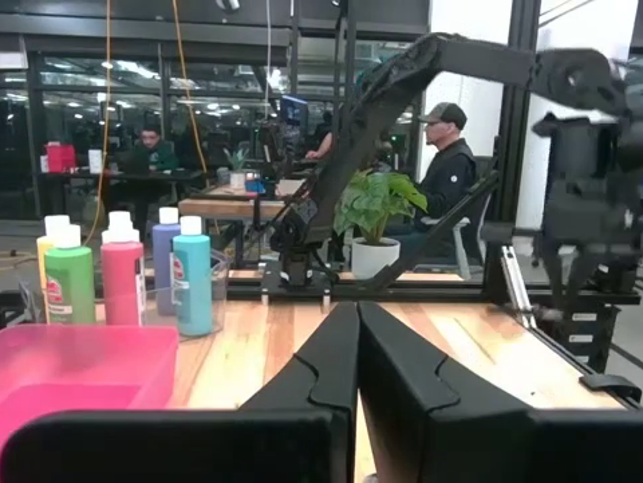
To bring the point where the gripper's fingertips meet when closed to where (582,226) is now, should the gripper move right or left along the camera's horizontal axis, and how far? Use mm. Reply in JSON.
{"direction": "right", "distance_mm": 245}

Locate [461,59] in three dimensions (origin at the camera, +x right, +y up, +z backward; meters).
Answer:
(0.164, 0.212, -0.509)

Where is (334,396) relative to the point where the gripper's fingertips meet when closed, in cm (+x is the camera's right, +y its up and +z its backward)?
(-0.8, -0.1, 4.9)

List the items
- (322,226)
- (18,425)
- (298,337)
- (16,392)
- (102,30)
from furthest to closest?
1. (102,30)
2. (322,226)
3. (298,337)
4. (16,392)
5. (18,425)

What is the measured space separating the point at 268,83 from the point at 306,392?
442.6 centimetres

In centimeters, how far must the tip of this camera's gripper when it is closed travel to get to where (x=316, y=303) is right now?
66.6

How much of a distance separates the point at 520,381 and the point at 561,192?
239 mm

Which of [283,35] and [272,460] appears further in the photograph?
[283,35]

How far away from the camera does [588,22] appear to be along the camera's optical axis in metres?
3.493

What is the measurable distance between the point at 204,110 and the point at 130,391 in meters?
4.123

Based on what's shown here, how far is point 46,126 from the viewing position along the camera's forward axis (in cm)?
418.8

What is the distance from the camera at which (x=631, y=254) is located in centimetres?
41.9

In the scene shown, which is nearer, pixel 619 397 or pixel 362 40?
pixel 619 397

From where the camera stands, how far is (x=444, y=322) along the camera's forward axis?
704mm

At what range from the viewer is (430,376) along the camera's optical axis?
67 millimetres

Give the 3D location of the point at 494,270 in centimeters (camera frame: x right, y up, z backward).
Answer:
(31.3, -5.2, -78.2)

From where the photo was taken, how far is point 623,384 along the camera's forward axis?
50.1 cm

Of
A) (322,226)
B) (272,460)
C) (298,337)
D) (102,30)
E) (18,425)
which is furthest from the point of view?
(102,30)

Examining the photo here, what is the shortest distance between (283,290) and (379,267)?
200 mm

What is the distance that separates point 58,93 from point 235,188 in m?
2.846

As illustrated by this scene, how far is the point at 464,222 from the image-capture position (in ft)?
2.639

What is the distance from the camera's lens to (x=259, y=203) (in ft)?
6.607

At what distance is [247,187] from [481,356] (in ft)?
6.498

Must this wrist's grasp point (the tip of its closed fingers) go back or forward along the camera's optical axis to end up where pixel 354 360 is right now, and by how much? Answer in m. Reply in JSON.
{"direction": "back", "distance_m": 0.036}

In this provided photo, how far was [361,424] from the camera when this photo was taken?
43.2 centimetres

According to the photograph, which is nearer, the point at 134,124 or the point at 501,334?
the point at 501,334

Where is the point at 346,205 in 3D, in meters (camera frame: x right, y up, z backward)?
(0.047, 0.068, -0.837)
